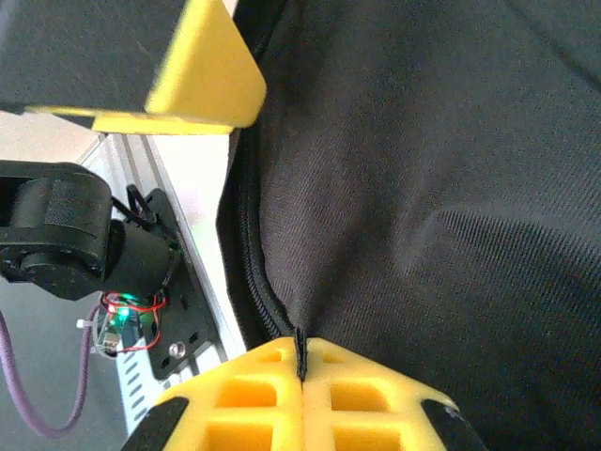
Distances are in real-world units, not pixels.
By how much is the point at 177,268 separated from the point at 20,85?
0.28 meters

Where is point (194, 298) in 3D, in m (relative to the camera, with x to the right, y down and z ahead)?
(-0.088, 0.064, 0.316)

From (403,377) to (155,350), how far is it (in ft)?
0.98

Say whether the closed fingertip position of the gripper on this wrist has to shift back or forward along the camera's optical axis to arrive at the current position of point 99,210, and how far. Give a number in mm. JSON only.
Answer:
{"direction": "forward", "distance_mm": 172}

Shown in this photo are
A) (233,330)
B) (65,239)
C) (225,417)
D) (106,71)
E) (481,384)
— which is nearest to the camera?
(225,417)

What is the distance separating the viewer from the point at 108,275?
0.29 metres

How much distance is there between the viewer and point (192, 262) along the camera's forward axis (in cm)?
34.5

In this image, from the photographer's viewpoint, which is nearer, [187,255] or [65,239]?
[65,239]

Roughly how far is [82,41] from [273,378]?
0.266 feet

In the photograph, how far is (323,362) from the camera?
0.257 feet

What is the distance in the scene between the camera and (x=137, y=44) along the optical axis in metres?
0.08

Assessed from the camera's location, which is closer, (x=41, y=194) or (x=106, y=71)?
(x=106, y=71)

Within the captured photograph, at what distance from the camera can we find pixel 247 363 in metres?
0.08

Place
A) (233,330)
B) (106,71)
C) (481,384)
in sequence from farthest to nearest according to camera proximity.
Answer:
1. (233,330)
2. (481,384)
3. (106,71)

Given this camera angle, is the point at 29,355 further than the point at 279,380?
Yes

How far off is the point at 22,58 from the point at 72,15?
1.4 centimetres

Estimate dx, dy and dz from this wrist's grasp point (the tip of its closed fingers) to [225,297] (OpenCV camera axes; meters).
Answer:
(-0.063, 0.028, 0.219)

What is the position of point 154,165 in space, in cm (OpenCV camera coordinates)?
(-17.3, -7.1, 44.4)

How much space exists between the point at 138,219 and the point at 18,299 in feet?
0.92

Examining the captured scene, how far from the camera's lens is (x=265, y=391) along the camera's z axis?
0.07 metres

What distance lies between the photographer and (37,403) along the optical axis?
39.5 cm

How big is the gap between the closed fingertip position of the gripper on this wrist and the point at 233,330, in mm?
212

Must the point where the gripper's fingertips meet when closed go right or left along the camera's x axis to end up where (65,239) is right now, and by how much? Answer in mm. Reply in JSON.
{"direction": "left", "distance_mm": 154}

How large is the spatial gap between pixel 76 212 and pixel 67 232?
0.053 ft

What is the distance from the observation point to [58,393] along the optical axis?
0.38m

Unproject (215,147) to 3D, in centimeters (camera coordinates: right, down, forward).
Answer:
(-8.7, -8.2, 39.1)

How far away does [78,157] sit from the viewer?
56.7 cm
